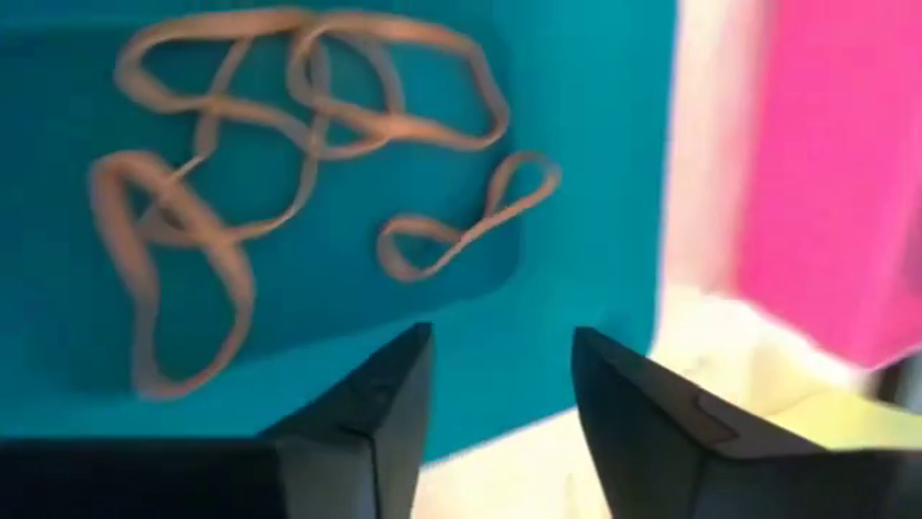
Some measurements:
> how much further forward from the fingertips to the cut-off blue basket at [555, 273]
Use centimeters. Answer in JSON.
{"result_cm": 7.4}
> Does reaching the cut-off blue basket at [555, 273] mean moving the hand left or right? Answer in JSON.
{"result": "right"}
